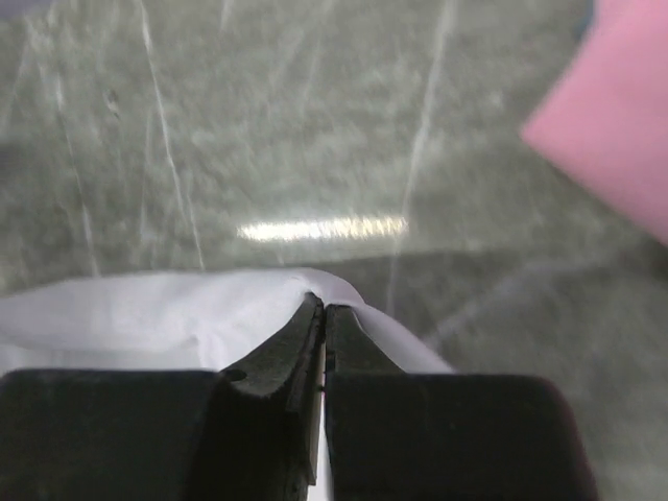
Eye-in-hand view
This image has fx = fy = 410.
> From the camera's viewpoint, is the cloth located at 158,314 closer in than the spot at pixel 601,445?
no
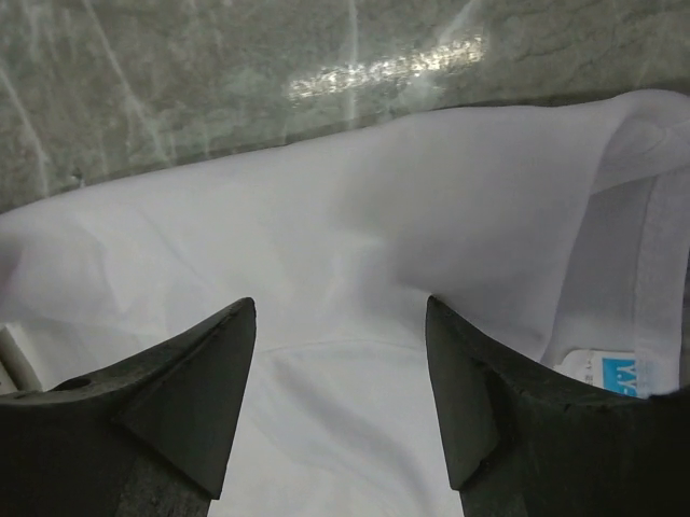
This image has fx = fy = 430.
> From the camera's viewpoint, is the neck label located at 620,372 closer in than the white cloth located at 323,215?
yes
